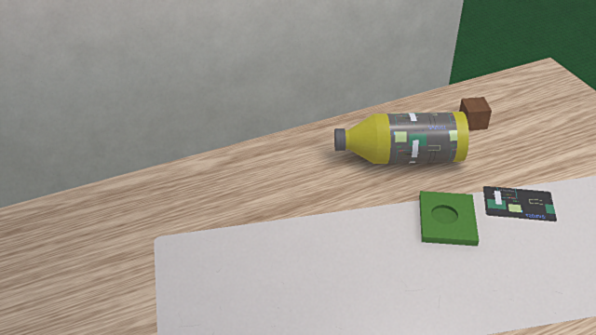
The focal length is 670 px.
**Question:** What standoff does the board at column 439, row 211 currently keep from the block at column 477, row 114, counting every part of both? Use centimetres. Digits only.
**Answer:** 14.3

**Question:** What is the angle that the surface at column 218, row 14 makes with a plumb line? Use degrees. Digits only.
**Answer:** 0

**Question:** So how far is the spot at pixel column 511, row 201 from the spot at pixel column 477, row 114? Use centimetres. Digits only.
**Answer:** 15.1

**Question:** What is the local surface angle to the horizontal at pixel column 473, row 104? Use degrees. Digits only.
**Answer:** 0

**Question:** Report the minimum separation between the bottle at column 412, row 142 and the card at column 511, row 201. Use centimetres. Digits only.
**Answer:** 4.3

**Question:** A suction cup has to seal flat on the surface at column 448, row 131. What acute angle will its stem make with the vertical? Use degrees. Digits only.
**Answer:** 39

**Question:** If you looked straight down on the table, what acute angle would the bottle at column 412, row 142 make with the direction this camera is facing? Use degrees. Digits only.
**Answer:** 88

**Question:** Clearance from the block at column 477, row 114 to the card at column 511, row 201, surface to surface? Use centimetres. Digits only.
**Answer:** 11.7

